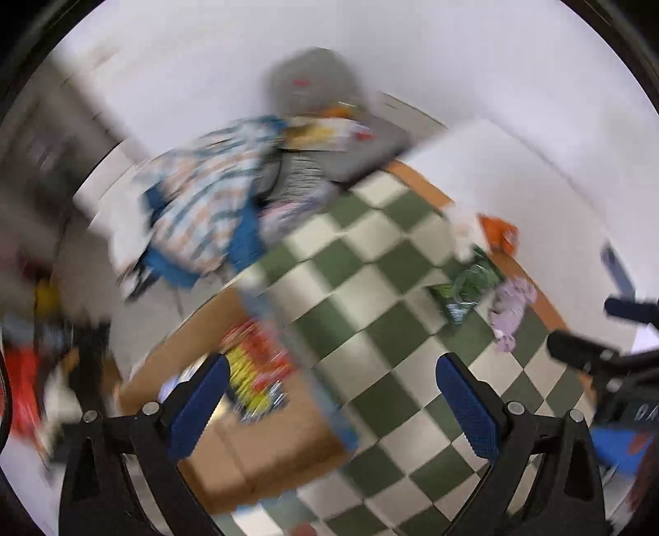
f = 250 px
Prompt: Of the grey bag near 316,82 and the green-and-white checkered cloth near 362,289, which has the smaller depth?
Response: the green-and-white checkered cloth

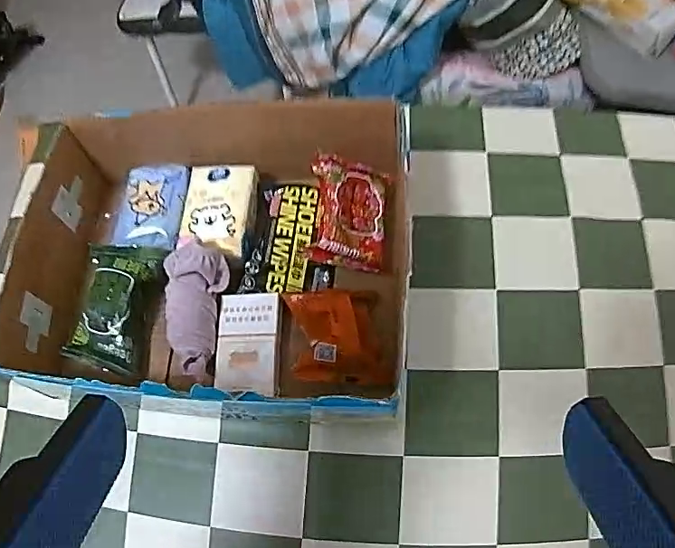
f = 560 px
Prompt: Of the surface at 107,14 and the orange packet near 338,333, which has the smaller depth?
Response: the orange packet near 338,333

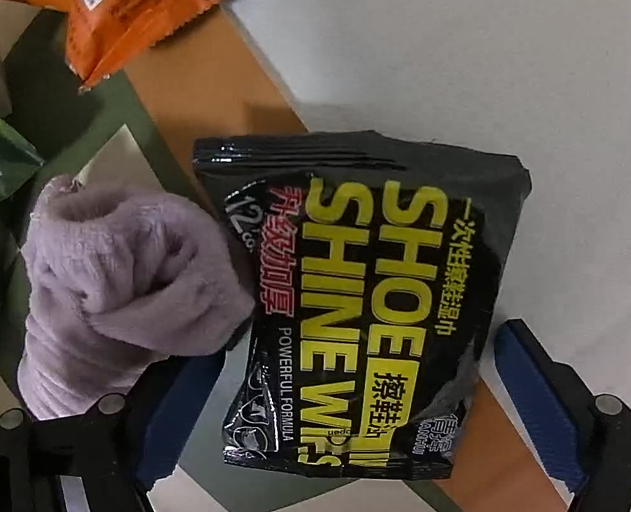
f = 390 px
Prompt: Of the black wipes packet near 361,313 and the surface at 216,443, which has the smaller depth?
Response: the black wipes packet near 361,313

